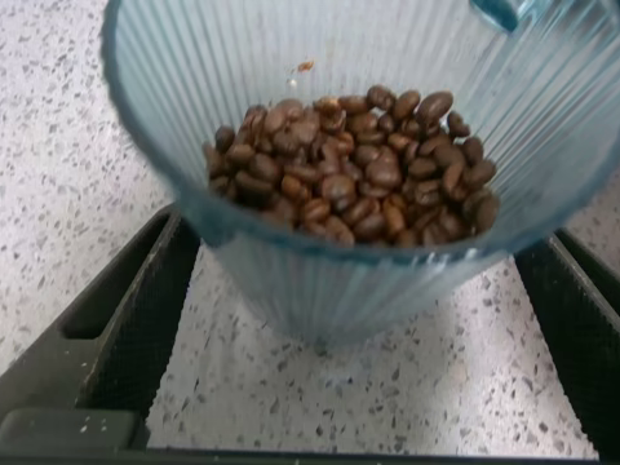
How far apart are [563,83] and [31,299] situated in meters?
0.178

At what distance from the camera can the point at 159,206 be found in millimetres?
170

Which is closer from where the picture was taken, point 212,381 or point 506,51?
point 506,51

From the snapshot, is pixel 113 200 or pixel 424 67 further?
pixel 113 200

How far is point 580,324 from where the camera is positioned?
87 mm

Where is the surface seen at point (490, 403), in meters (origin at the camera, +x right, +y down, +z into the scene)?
(0.063, 0.060, 0.144)

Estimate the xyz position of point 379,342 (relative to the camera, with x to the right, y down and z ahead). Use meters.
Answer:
(0.025, 0.040, 0.151)

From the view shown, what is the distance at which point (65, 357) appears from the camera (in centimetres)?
7.1

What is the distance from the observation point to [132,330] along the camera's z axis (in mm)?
80

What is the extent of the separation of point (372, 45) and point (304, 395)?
0.118 meters

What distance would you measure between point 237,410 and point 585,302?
10.8 cm

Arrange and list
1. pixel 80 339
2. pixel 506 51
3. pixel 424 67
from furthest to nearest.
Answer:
1. pixel 424 67
2. pixel 506 51
3. pixel 80 339

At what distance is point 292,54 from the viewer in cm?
13.0

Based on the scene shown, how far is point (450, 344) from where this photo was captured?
0.498 feet

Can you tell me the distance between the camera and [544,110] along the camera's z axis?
0.319ft

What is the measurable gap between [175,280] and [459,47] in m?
0.101

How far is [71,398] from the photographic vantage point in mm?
64

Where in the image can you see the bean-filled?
[345, 175]
